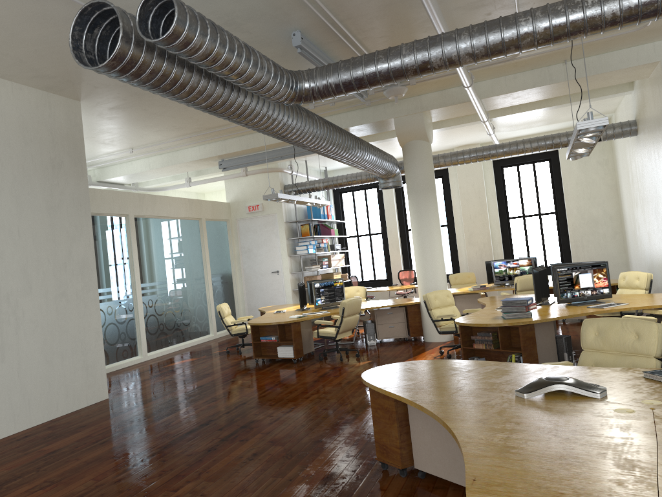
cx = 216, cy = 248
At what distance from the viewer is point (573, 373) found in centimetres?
406

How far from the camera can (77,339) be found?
8.03m

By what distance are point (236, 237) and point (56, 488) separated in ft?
36.8

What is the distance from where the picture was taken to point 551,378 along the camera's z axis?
11.9 feet

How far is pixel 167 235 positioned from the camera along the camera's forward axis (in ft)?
43.0

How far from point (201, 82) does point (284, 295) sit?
1042 cm

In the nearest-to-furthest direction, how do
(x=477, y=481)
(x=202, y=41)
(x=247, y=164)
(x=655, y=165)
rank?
(x=477, y=481) < (x=202, y=41) < (x=655, y=165) < (x=247, y=164)

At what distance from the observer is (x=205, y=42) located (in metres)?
4.34

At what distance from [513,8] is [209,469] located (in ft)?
20.4

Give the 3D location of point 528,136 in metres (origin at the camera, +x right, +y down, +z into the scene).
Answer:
(8.41, -3.02, 15.46)

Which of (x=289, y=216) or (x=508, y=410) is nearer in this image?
(x=508, y=410)

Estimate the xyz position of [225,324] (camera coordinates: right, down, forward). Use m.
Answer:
(0.19, 1.51, 11.41)

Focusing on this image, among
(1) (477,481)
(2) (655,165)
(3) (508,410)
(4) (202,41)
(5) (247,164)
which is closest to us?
(1) (477,481)

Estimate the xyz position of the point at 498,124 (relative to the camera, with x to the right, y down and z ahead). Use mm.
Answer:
(6648, -2922, 13534)

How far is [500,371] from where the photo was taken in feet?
14.3

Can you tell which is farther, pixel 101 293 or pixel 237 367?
pixel 101 293

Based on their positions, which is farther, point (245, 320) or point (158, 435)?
point (245, 320)

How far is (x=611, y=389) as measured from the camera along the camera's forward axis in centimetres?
356

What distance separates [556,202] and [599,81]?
675cm

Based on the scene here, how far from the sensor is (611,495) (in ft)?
7.07

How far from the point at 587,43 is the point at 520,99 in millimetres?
1730

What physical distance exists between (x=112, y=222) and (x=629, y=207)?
1159 cm

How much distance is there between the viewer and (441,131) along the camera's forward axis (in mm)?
13695
